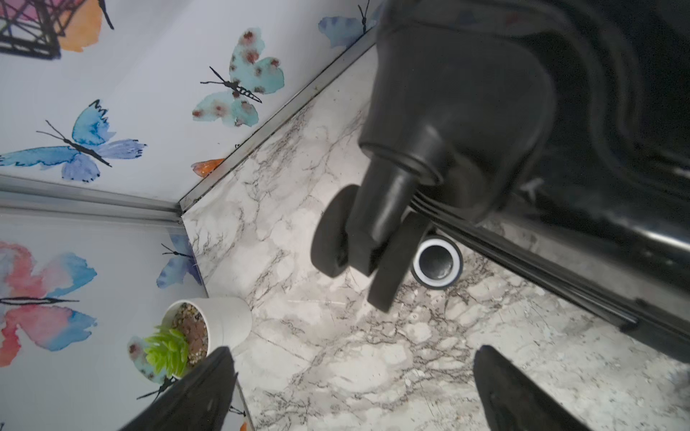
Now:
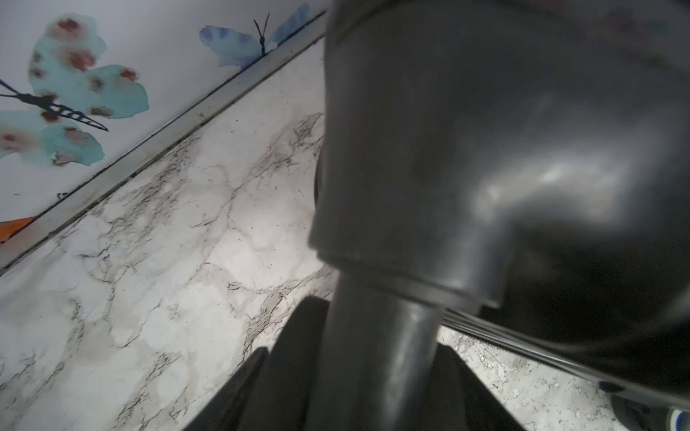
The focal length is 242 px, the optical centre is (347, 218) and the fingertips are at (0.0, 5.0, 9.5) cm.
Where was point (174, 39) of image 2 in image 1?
[302, 32]
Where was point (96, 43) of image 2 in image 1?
[260, 44]
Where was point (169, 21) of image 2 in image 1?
[299, 20]
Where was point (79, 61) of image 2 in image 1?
[251, 57]
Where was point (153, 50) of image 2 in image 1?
[289, 43]
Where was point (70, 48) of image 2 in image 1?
[248, 50]
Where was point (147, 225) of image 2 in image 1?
[278, 166]
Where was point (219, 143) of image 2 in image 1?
[325, 109]
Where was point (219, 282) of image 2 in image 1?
[316, 209]
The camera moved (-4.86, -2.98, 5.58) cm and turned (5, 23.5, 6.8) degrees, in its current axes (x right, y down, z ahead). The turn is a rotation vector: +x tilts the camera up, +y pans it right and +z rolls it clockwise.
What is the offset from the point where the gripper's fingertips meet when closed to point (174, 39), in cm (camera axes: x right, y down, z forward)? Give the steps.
Match in image 1: (302, 32)
Lens distortion: small, but non-square pixels can throw off triangulation
Estimated depth: about 20.4 cm
Right of the camera: about -14.6 cm
Down from the camera: about -14.2 cm
From the fingertips = (right, down, depth) - fingertips = (-14.6, -14.2, 20.4) - (0.0, 5.0, 9.5) = (-14.6, -19.2, 10.9) cm
If I closed now, would that point be between the fingertips? no
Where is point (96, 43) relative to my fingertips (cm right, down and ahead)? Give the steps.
Match in image 1: (260, 44)
Lens distortion: small
With the camera's turn undone = (260, 44) rotated by (-5, -23.5, -6.8) degrees = (104, 49)
Shift in x = 104 - 96 = 8 px, too small to triangulate
Estimated depth: about 17.5 cm
Right of the camera: about -18.2 cm
Down from the camera: about -11.9 cm
From the fingertips = (right, down, depth) - fingertips = (-18.2, -11.9, 17.5) - (0.0, 5.0, 9.5) = (-18.2, -16.9, 8.0) cm
If I closed now, would that point be between the fingertips? no
